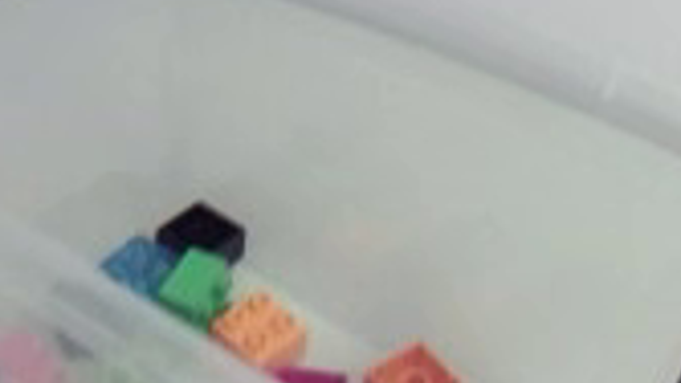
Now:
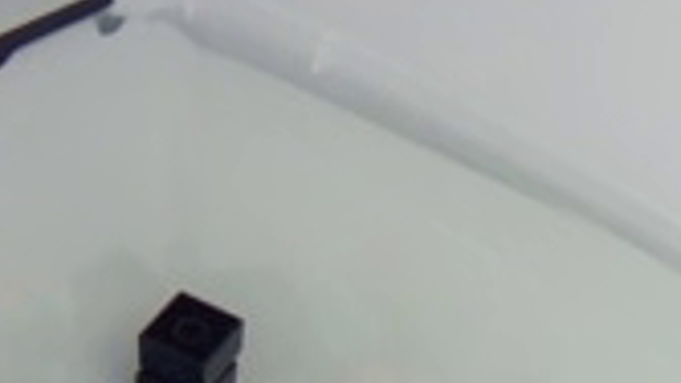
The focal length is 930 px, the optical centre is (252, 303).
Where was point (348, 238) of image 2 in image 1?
[314, 97]
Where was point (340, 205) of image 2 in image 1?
[305, 70]
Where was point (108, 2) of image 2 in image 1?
out of view
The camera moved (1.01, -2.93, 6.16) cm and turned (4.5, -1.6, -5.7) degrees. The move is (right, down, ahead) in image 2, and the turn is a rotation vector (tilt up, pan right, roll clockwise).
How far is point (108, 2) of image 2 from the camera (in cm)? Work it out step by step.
In image 1: out of view, so can't triangulate
Estimated depth ≈ 29.9 cm
